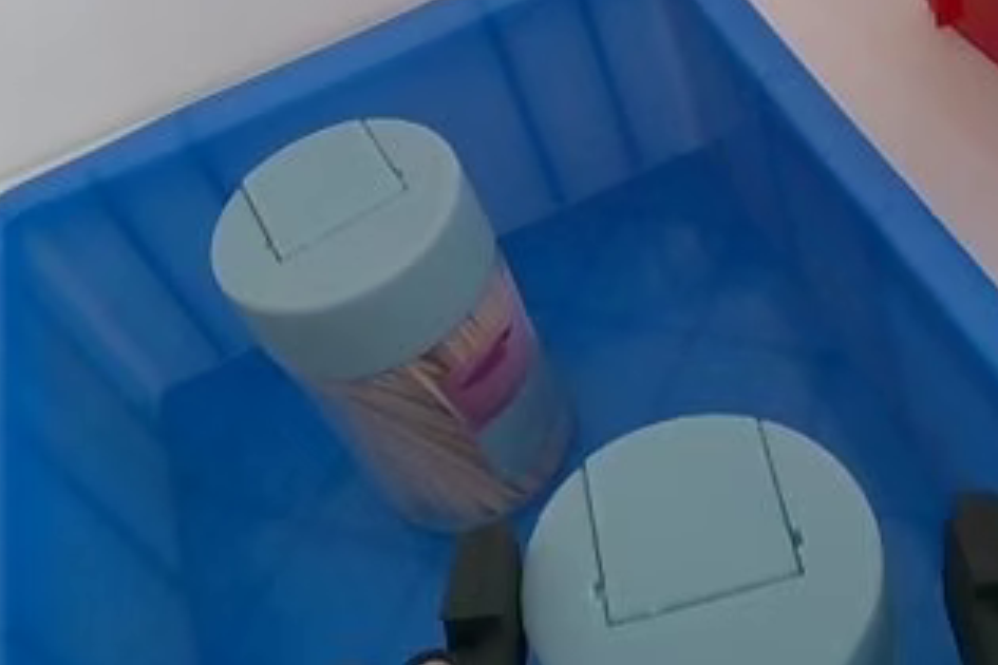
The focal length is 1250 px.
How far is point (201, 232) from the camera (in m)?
0.289
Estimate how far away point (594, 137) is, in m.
0.322
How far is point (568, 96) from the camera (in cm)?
31.1
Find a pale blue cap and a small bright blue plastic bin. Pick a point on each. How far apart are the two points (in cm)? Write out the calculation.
Pale blue cap: pixel (701, 628), depth ≈ 16.1 cm
Small bright blue plastic bin: pixel (619, 83), depth ≈ 31.6 cm
Offset in the image plane ≈ 8.0 cm
Depth offset = 31.6 - 16.1 = 15.5 cm
Total distance = √(offset in the image plane² + depth offset²) = √(8.0² + 15.5²) = 17.4 cm
